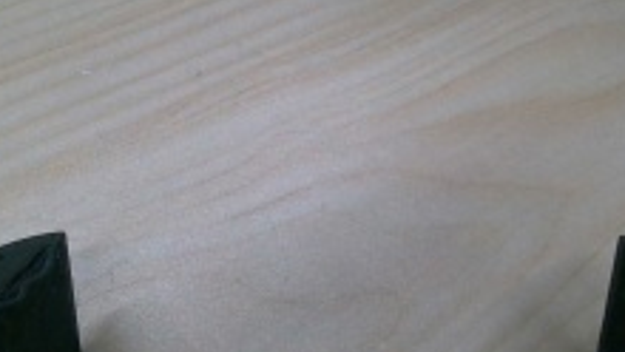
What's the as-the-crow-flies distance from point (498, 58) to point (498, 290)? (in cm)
My estimate is 5.5 centimetres.

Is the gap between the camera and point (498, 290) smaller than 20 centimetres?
Yes

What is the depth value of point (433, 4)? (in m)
Point (433, 4) sits about 0.146 metres away.

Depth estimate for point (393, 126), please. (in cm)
Approximately 12.7 centimetres.

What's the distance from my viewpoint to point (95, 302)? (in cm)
10.5 centimetres.

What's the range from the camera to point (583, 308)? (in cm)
The camera is 10.8 centimetres from point (583, 308).

